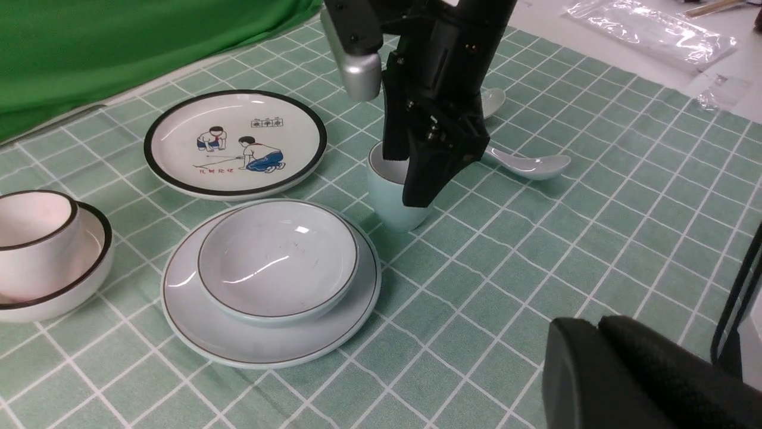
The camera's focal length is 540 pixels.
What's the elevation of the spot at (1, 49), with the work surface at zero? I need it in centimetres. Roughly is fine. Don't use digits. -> Nine centimetres
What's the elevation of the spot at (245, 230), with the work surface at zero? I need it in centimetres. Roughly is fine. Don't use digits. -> Four centimetres
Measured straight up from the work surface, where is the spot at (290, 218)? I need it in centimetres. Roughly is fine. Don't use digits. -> Four centimetres
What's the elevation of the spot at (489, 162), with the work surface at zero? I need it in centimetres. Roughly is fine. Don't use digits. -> Zero centimetres
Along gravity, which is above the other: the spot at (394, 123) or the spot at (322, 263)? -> The spot at (394, 123)
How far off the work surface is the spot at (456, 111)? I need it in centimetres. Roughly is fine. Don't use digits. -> Eighteen centimetres
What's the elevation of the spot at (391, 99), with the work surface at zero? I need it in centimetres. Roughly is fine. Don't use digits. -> Sixteen centimetres
